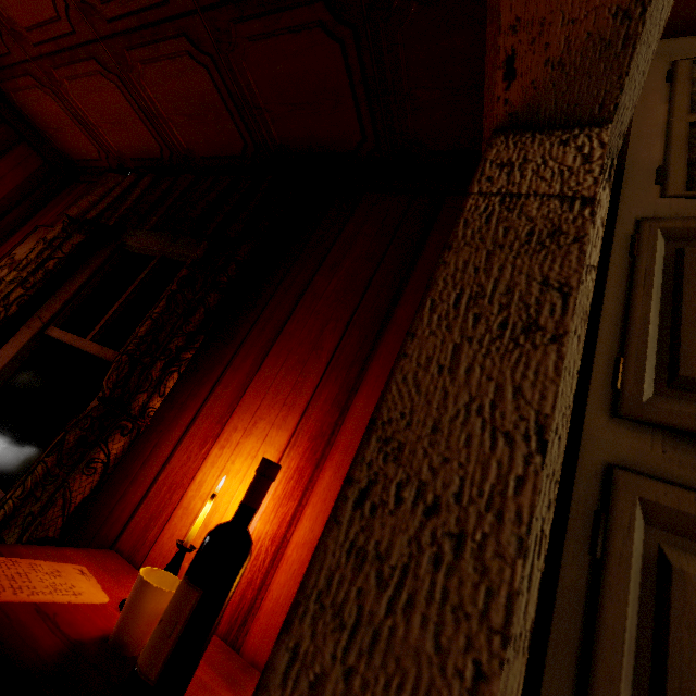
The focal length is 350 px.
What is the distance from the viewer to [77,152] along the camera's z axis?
3.10 meters

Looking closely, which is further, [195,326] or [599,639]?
[195,326]

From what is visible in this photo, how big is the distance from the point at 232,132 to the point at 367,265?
136 centimetres

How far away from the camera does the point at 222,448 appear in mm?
1337

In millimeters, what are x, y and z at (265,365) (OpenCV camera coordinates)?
(-352, 77, 1490)

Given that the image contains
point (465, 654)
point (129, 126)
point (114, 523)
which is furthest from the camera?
point (129, 126)

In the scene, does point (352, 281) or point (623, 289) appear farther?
point (352, 281)

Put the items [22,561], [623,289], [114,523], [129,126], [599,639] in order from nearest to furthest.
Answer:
[599,639]
[623,289]
[22,561]
[114,523]
[129,126]

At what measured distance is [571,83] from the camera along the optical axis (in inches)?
26.1

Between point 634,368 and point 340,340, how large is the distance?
100cm

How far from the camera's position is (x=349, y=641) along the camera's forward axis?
0.38 m

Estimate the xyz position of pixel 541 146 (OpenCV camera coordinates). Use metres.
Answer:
(0.40, -0.41, 0.71)

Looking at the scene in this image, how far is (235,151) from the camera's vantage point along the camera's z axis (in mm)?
2289

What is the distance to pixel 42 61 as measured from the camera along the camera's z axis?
2330mm

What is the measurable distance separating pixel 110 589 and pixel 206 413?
63 cm

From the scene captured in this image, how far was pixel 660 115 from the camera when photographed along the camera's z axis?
0.91 metres

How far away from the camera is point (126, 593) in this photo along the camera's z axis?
0.99m

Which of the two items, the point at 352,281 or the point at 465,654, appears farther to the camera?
the point at 352,281

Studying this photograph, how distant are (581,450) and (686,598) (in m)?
0.20

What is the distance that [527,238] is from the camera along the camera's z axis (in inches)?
23.6

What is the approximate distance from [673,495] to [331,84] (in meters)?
1.95

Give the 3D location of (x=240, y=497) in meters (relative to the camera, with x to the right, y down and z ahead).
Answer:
(-0.37, 0.52, 1.21)

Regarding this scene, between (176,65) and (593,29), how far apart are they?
217cm
